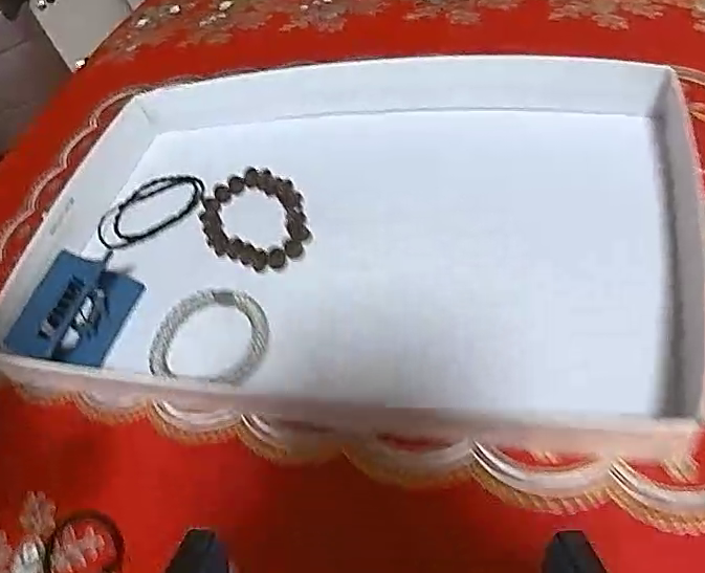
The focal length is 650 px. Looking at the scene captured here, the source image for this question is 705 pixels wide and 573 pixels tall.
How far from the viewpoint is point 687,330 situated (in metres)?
0.23

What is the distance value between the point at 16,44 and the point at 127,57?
1.722ft

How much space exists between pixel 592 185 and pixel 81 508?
0.28 meters

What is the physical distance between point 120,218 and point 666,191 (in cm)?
30.7

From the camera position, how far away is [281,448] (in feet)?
0.83

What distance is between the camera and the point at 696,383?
197 millimetres

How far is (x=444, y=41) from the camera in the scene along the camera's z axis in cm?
41.8

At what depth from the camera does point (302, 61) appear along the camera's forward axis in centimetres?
44.8

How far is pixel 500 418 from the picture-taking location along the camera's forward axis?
207 millimetres

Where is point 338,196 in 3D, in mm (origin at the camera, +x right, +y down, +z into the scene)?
(-7, -47, 335)

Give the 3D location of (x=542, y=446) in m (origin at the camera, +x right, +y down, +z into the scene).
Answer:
(0.068, 0.057, 0.220)

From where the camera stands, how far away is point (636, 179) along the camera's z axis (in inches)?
11.59

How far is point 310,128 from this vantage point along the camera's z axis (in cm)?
38.3

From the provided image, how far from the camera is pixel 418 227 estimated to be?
0.31 m

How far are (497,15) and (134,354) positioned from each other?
332 mm

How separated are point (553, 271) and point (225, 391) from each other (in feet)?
0.48

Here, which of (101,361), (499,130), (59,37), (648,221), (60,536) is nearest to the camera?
(60,536)

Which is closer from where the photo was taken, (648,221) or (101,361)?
(648,221)

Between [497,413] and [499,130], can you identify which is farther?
[499,130]

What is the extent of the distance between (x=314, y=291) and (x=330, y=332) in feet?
0.08

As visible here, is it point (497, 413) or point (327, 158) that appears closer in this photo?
point (497, 413)

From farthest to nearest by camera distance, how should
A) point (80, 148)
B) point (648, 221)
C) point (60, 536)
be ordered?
point (80, 148), point (648, 221), point (60, 536)

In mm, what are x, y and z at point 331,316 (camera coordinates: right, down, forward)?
(-9, 13, 286)
